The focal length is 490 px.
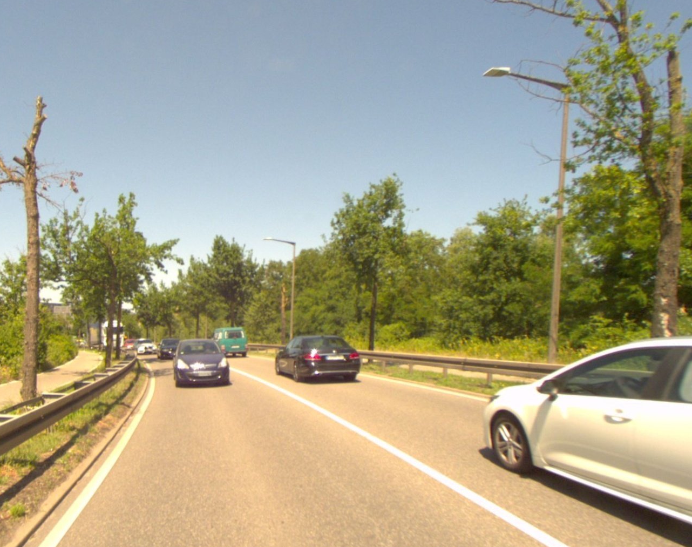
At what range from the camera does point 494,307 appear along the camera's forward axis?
1333 inches

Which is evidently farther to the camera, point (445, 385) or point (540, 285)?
point (540, 285)

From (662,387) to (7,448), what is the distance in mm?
5449

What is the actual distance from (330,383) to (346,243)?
707 centimetres

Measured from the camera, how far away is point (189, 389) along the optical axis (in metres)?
14.3

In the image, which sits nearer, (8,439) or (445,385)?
(8,439)

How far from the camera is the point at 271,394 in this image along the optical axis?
1308 cm

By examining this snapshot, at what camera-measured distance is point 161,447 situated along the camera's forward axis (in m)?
6.75

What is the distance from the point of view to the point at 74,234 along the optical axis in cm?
1539

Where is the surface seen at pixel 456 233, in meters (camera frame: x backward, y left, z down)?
(-49.24, -8.94, -3.30)

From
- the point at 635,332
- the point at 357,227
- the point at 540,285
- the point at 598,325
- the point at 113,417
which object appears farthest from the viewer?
the point at 540,285

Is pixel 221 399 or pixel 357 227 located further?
pixel 357 227

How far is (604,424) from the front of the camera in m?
4.31

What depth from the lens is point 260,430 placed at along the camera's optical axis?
8.29 meters

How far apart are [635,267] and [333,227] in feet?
42.7

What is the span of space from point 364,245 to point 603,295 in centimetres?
1175

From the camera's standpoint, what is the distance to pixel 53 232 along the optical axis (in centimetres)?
1609

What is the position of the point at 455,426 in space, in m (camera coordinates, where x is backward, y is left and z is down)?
(-8.92, -1.75, 2.63)

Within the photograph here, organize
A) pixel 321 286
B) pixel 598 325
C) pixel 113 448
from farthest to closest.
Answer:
pixel 321 286
pixel 598 325
pixel 113 448

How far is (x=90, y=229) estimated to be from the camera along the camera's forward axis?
15.3 metres

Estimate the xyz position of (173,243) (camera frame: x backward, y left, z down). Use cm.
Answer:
(-2708, 993, -183)

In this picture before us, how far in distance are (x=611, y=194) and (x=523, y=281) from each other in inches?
1013

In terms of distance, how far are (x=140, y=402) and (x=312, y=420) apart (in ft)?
16.3
